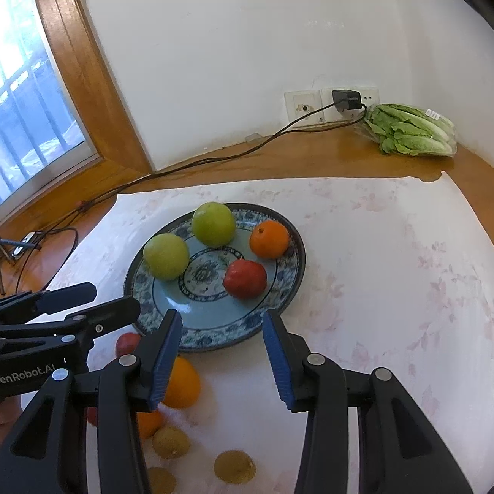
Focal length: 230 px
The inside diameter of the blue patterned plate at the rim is 16 centimeters.
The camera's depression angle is 42°.
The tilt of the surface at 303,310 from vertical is 90°.
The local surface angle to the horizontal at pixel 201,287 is 1°.
